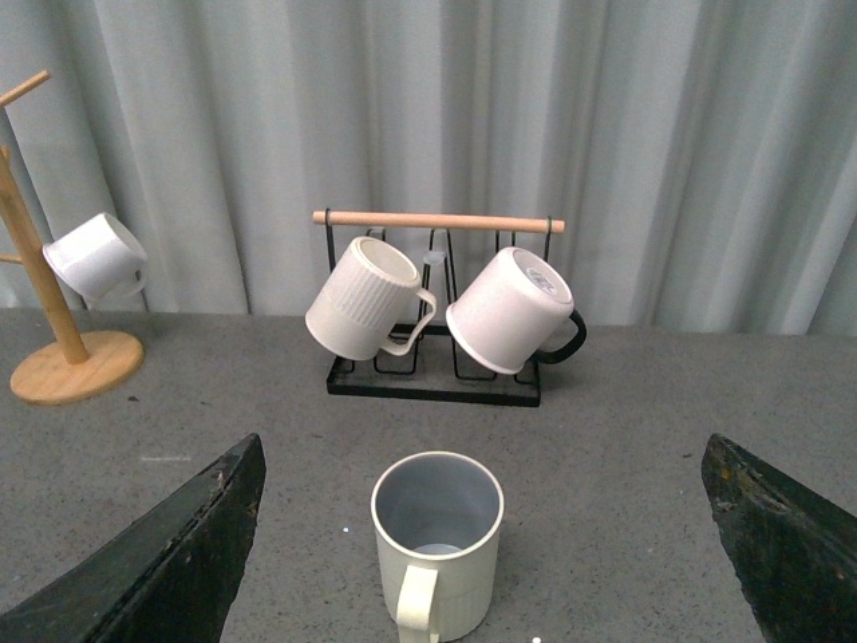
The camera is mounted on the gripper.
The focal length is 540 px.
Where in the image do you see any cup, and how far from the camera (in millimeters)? (439, 536), 405 millimeters
